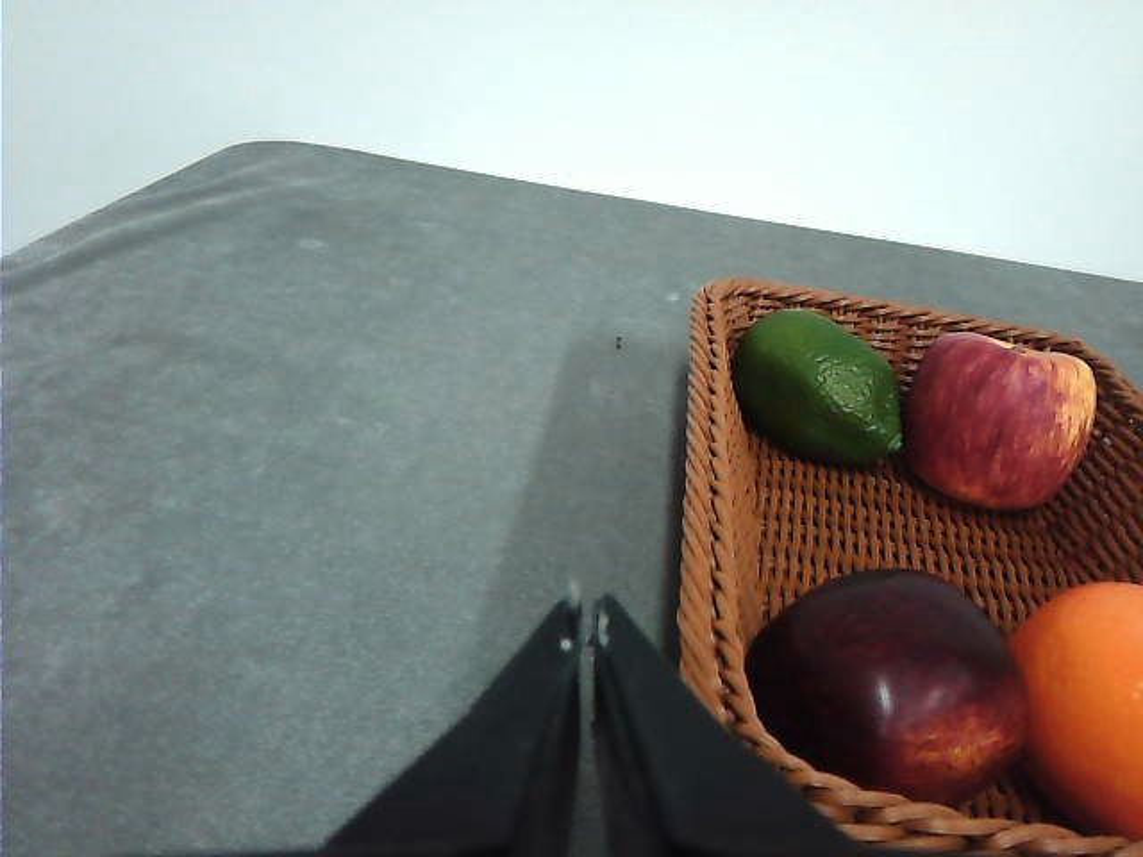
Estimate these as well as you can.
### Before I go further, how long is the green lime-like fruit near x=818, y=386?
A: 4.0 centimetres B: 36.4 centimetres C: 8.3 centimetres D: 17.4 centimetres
C

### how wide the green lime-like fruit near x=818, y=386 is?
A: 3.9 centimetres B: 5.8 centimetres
B

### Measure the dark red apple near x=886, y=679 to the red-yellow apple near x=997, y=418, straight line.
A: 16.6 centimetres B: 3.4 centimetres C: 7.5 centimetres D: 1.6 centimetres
A

